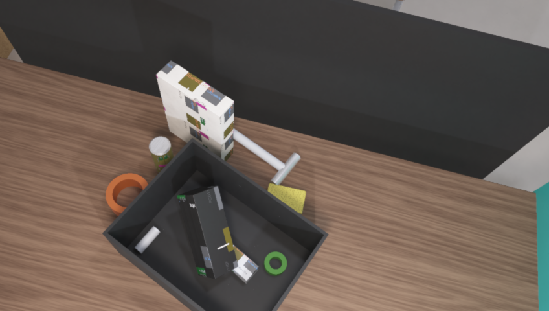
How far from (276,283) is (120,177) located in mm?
483

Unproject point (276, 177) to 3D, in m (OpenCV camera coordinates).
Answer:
(0.004, 0.059, 1.250)

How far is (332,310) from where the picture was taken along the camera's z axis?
1.134 metres

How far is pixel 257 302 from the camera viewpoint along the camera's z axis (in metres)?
1.124

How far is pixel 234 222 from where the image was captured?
120.8 centimetres

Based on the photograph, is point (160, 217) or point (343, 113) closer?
point (160, 217)

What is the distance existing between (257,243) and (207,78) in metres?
0.669

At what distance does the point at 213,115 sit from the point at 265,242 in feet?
1.204

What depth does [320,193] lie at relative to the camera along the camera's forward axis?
126.9 centimetres

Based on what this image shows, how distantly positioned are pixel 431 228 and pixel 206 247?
61.7 cm

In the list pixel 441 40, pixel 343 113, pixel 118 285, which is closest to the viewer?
pixel 118 285

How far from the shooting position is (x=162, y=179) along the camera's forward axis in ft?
3.590

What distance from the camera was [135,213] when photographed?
1072mm

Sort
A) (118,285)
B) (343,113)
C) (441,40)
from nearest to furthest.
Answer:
(118,285) < (441,40) < (343,113)

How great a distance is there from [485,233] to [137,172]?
3.165 ft

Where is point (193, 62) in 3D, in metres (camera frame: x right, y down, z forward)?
(-0.271, -0.310, 1.532)

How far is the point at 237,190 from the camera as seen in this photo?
1182 millimetres

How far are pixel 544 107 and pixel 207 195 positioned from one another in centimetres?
99.2

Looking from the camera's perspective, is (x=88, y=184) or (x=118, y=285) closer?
(x=118, y=285)

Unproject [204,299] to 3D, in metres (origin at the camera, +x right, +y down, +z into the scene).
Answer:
(-0.171, 0.350, 1.116)

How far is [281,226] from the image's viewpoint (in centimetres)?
117.9

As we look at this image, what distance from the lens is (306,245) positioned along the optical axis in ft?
3.854
